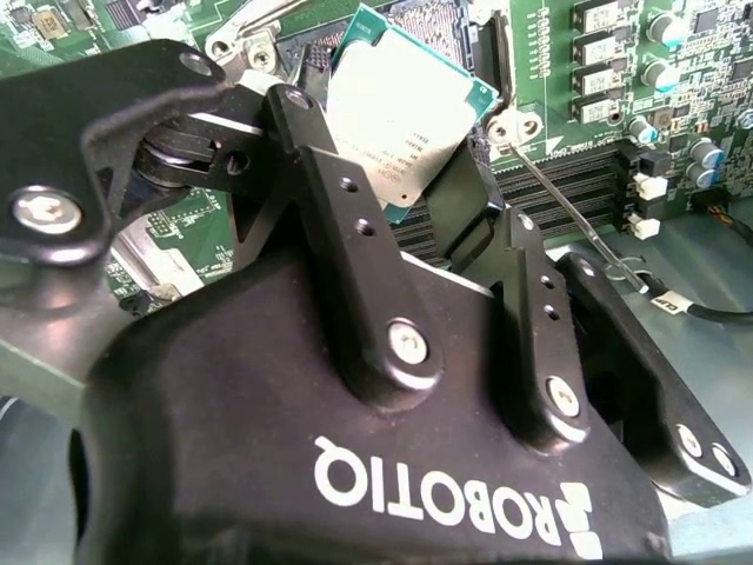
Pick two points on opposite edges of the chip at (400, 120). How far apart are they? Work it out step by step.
Real size ~ 4.7 cm
Opposite edges: (332, 64), (447, 159)
Size in the image = sqrt((447 - 332)**2 + (159 - 64)**2) = 149 px
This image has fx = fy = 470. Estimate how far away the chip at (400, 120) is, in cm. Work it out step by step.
Distance from the camera = focal length * real size / size in the image = 470 * 4.7 / 149 = 14.8 cm
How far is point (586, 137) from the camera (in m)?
0.175
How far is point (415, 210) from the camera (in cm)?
19.1
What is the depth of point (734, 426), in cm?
14.5
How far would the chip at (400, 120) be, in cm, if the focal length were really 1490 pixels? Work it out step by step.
Distance from the camera = focal length * real size / size in the image = 1490 * 4.7 / 149 = 47.0 cm
